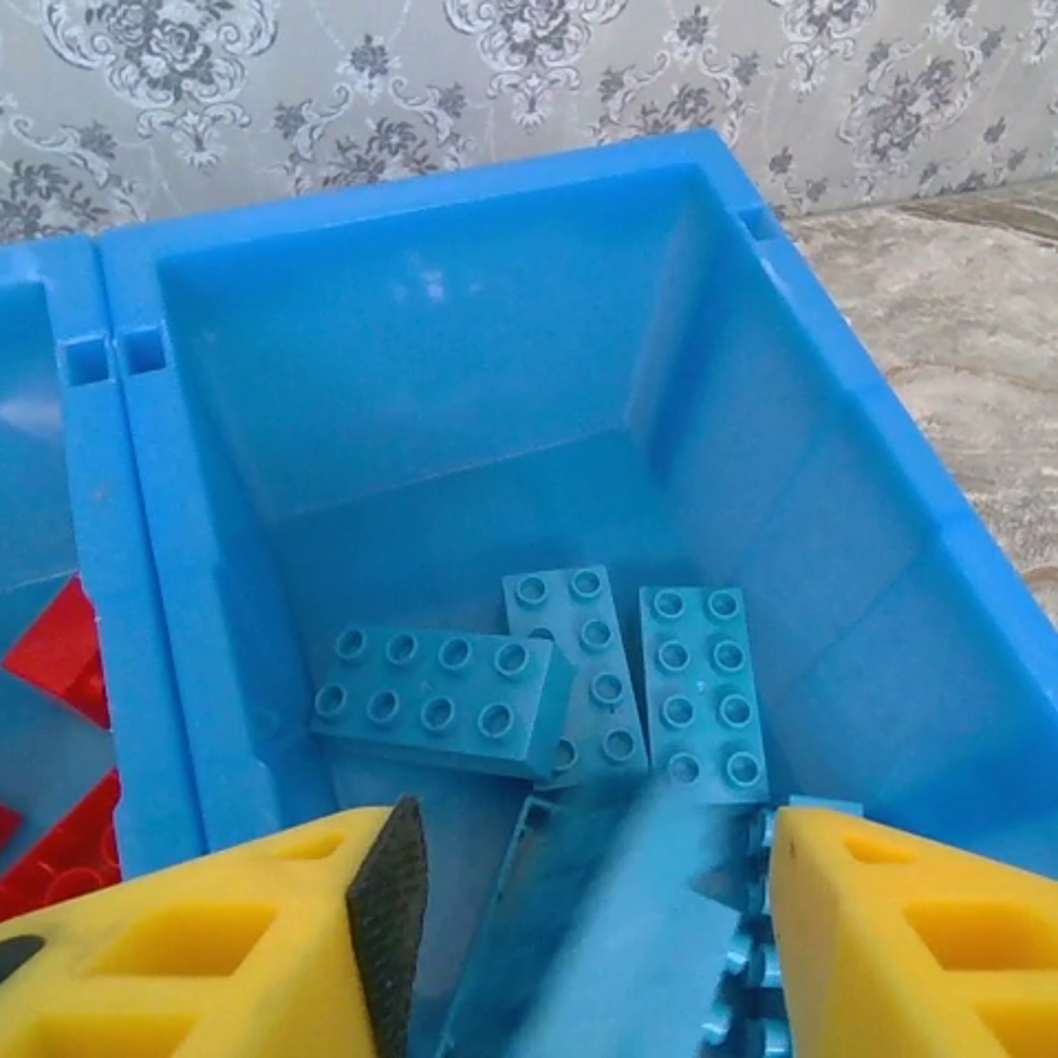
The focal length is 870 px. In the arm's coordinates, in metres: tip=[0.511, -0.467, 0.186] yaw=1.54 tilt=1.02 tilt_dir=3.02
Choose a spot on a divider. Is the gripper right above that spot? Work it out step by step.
Divider: pixel (128, 552)
Where the gripper would land: (520, 974)
Gap right in the picture ~ -0.076 m
Gap up in the picture ~ 0.058 m
Picture right, in the arm's axes = (cos(yaw), sin(yaw)) = (cos(1.54), sin(1.54)) = (0.031, 1.000)
Picture up, in the arm's axes = (-sin(yaw), cos(yaw)) = (-1.000, 0.031)
Move = gap right * picture right + gap up * picture up = -0.076 * (0.031, 1.000) + 0.058 * (-1.000, 0.031) = (-0.060, -0.074) m
Goal = tip + move = (0.511, -0.467) + (-0.060, -0.074) = (0.451, -0.541) m
Length of the move = sqrt((-0.060)**2 + (-0.074)**2) = 0.095 m
Lined up (within 0.02 m)? 0.095 >= 0.02, so no
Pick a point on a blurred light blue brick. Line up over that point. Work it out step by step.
Blurred light blue brick: pixel (622, 937)
Where the gripper would land: (520, 974)
Gap right in the picture ~ 0.023 m
Gap up in the picture ~ 0.008 m
Picture right, in the arm's axes = (cos(yaw), sin(yaw)) = (cos(1.54), sin(1.54)) = (0.031, 1.000)
Picture up, in the arm's axes = (-sin(yaw), cos(yaw)) = (-1.000, 0.031)
Move = gap right * picture right + gap up * picture up = 0.023 * (0.031, 1.000) + 0.008 * (-1.000, 0.031) = (-0.007, 0.023) m
Goal = tip + move = (0.511, -0.467) + (-0.007, 0.023) = (0.504, -0.444) m
Length of the move = sqrt((-0.007)**2 + 0.023**2) = 0.024 m
Lined up before the move (within 0.02 m)? 0.024 >= 0.02, so no
